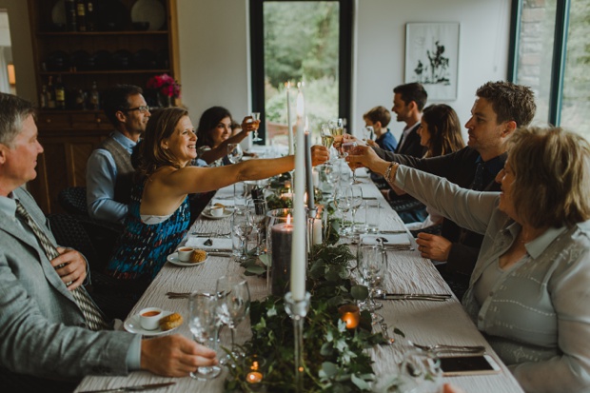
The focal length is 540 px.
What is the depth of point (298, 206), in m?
0.96
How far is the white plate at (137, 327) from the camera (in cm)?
133.0
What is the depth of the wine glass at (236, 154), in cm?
376.4
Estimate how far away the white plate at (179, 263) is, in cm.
185.2
